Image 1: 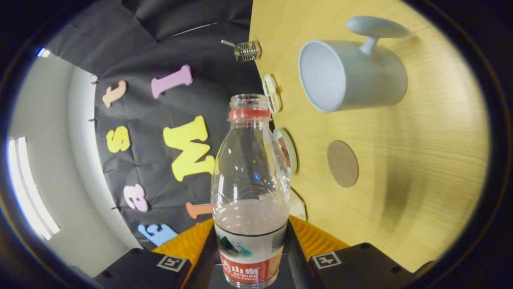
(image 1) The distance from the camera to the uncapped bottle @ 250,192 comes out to 0.100 meters.
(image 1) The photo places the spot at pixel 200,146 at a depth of 0.810 meters.
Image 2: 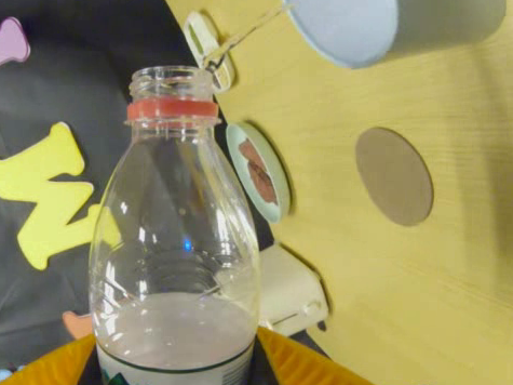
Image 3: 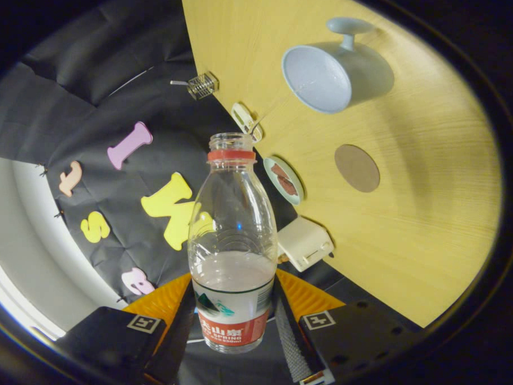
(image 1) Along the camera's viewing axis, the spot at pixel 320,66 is 0.116 meters out.
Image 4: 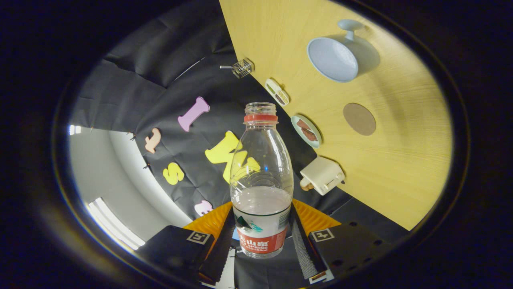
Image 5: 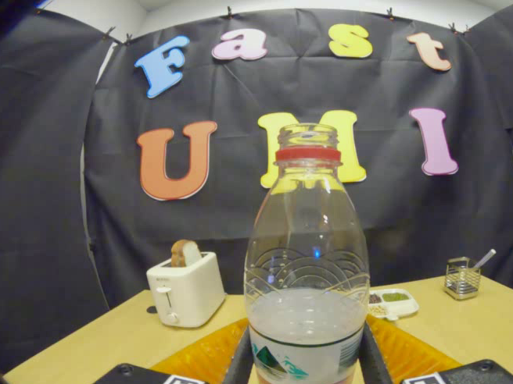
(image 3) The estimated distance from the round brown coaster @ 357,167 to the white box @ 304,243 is 0.378 meters.
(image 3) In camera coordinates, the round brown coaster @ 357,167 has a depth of 0.296 meters.
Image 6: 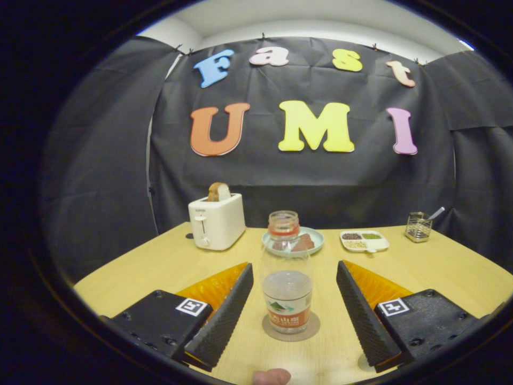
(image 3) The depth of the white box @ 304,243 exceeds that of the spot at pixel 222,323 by 0.489 meters.
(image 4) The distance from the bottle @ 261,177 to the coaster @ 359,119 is 0.304 meters.
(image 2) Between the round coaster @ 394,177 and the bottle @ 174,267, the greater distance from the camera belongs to the round coaster.
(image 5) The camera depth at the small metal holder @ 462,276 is 0.444 meters.
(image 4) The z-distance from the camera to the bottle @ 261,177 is 0.102 meters.
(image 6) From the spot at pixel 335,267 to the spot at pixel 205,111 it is 0.931 meters.
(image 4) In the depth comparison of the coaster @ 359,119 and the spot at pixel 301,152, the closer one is the coaster @ 359,119.
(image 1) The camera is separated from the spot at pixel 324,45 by 0.092 meters.
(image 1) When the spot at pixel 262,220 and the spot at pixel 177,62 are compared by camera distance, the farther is the spot at pixel 177,62.
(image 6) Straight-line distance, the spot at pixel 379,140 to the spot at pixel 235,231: 0.759 meters.
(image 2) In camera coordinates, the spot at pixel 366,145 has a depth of 0.335 meters.
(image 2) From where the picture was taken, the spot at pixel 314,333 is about 0.771 meters away.
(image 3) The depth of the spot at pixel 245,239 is 0.102 meters.
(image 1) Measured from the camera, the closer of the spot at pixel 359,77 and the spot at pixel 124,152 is the spot at pixel 359,77.
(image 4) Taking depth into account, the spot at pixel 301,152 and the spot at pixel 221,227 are 0.790 meters apart.
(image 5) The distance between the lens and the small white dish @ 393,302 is 0.476 meters.
